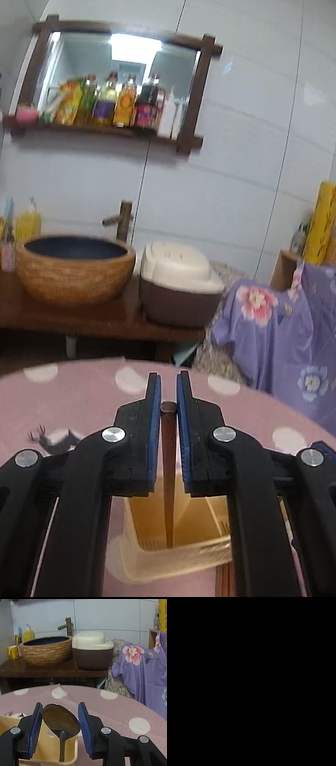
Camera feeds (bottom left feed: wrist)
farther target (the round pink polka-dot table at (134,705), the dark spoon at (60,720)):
round pink polka-dot table
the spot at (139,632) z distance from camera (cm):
104.9
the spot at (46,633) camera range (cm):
105.2
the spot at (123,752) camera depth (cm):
6.1
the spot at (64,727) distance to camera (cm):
11.6
